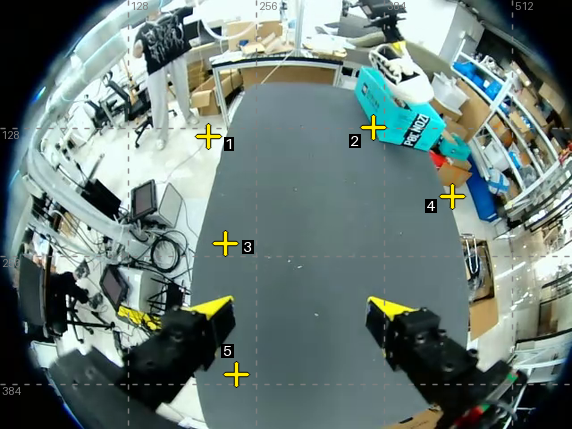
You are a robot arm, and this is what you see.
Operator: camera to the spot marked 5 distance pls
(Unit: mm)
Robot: 263 mm.
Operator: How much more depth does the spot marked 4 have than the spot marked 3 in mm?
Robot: 1099 mm.
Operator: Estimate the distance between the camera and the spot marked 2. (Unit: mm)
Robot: 536 mm.
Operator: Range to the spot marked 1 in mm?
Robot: 1506 mm.
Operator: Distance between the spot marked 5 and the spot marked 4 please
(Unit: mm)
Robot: 2211 mm.
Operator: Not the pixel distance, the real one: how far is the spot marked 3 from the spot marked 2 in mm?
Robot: 581 mm.
